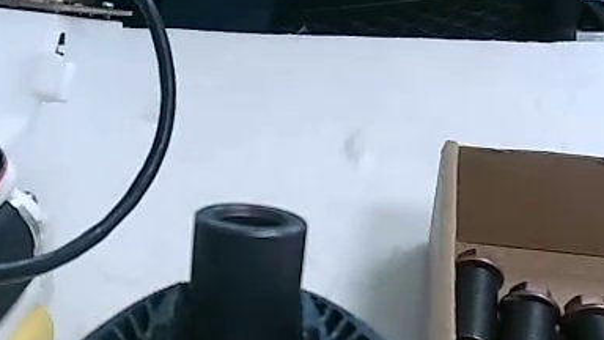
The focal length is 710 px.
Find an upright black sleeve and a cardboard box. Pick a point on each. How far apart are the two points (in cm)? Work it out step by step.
Upright black sleeve: pixel (250, 263), depth ≈ 11.9 cm
Cardboard box: pixel (596, 192), depth ≈ 26.5 cm
Offset in the image plane ≈ 12.7 cm
Depth offset = 26.5 − 11.9 = 14.6 cm
Total distance = √(offset in the image plane² + depth offset²) = √(12.7² + 14.6²) = 19.4 cm
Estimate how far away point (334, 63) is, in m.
0.41
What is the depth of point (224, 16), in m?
0.49
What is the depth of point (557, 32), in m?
0.69
